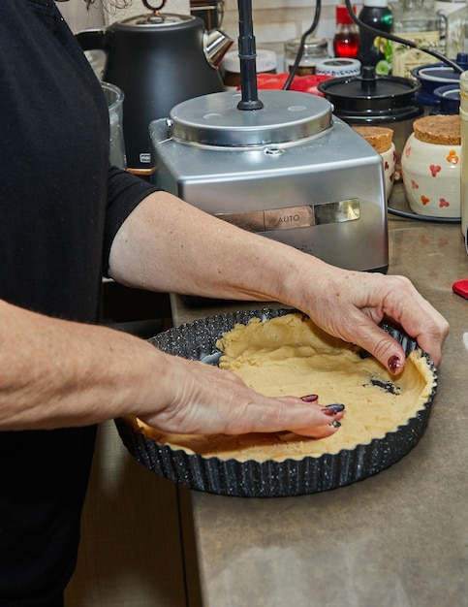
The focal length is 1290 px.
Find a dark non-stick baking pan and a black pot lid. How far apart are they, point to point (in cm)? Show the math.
Dark non-stick baking pan: at (266, 471), depth ≈ 109.7 cm
Black pot lid: at (373, 97), depth ≈ 166.2 cm
Gap across the image ≈ 43.7 cm
Depth gap = 166.2 - 109.7 = 56.5 cm
Distance = √(gap across the image² + depth gap²) = √(43.7² + 56.5²) = 71.4 cm
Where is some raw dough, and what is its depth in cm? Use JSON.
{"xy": [308, 374], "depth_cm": 126.1}
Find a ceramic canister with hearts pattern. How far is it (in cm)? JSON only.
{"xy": [433, 167], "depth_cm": 154.7}
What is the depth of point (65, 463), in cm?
129.1
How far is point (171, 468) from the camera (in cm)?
111.9
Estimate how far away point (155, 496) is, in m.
1.680
